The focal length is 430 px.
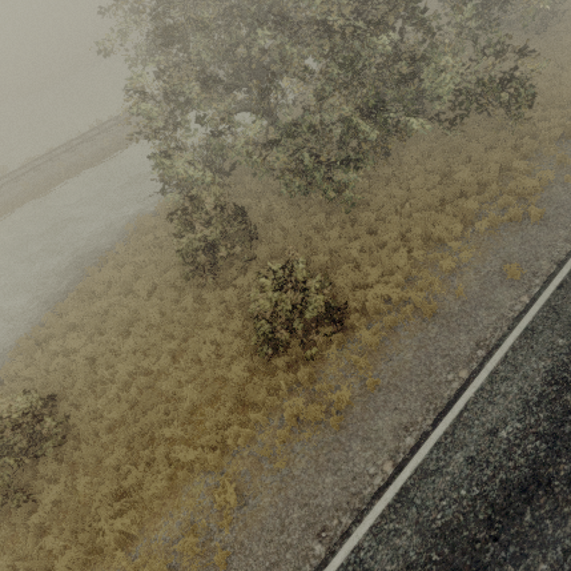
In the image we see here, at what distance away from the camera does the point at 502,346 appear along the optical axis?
10.7m

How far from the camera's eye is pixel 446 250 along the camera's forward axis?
539 inches

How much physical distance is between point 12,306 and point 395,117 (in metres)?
17.9

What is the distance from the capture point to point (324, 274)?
40.6 ft

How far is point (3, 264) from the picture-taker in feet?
73.2

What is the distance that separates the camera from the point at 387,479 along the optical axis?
9.39 meters

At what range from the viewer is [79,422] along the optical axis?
12398mm

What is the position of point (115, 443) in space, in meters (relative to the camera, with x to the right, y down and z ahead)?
(-4.78, 4.41, 12.17)

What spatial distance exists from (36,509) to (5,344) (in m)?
8.13

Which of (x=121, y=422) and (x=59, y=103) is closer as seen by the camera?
(x=121, y=422)

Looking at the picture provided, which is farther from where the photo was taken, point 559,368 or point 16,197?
point 16,197

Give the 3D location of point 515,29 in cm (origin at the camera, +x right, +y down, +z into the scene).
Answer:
(1318, -1466, 2371)

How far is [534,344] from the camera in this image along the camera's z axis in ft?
34.3

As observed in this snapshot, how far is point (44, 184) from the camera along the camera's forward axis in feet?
91.3

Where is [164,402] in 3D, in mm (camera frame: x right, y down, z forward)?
(-3544, 3393, 12618)

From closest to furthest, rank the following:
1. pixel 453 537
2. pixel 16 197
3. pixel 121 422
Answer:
pixel 453 537 < pixel 121 422 < pixel 16 197

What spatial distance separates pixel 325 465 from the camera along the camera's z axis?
10.0 m

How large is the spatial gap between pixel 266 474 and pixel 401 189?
464 inches

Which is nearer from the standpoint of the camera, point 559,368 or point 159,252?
point 559,368

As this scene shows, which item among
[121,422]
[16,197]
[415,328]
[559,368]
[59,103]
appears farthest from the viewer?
[59,103]

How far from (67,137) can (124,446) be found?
32463mm

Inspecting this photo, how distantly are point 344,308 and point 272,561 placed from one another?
6218mm
